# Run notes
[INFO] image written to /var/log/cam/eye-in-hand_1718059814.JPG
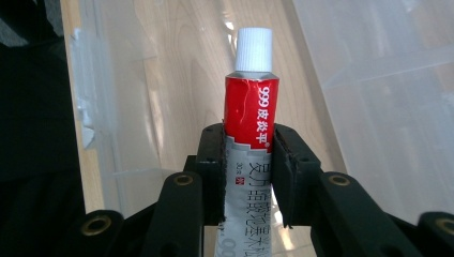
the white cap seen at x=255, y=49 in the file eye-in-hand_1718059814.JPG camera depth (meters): 0.091
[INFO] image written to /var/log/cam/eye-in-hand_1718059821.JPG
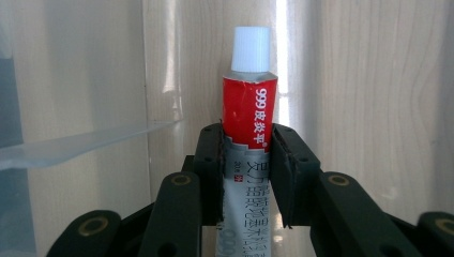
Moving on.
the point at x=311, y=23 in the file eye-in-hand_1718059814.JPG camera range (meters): 0.259
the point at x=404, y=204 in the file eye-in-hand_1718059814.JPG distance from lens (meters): 0.223
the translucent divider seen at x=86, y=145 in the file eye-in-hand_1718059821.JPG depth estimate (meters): 0.132
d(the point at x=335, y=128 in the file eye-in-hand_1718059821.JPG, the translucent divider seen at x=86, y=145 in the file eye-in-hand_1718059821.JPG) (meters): 0.143
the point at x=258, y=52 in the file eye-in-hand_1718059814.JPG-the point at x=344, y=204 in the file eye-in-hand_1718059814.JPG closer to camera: point at x=344, y=204 in the file eye-in-hand_1718059814.JPG
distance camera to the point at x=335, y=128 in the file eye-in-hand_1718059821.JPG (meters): 0.132
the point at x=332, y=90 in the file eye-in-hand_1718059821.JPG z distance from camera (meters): 0.130
